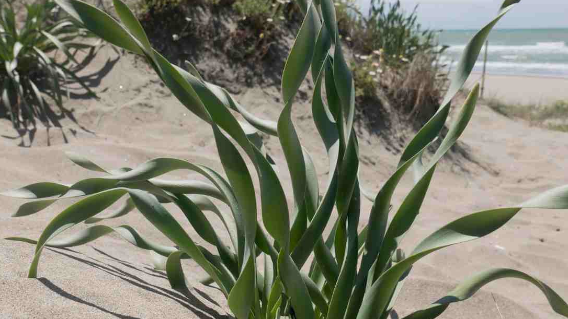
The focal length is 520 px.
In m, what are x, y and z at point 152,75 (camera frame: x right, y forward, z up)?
(-1.17, 4.64, 0.75)

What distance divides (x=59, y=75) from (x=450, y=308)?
349 cm

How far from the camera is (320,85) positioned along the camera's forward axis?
1.26 m

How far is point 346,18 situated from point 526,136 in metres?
2.65

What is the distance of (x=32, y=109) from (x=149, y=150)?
100 cm

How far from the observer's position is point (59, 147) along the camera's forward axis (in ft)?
11.0

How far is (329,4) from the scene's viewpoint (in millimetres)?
1290

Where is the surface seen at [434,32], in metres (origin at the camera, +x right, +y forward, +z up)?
(1.66, 5.69, 1.40)

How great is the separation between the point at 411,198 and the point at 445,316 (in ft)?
3.26

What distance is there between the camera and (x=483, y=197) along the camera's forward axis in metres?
4.17

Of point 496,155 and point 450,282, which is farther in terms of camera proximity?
point 496,155

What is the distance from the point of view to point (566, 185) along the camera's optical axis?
101cm

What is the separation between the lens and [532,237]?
3147 mm

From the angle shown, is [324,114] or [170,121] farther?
[170,121]

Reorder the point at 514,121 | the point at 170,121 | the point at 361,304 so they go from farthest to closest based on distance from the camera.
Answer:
the point at 514,121 > the point at 170,121 > the point at 361,304

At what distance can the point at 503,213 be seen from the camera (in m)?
1.06

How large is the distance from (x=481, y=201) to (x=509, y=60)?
2164 cm

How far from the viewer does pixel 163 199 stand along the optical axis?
5.00ft

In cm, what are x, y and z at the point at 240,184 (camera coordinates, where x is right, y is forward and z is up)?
(-9, 110, -5)

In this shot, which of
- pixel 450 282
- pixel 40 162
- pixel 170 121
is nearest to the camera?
pixel 450 282

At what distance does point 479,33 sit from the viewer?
4.02 feet

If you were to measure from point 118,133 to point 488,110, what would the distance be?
530 cm

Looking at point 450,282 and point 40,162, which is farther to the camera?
point 40,162
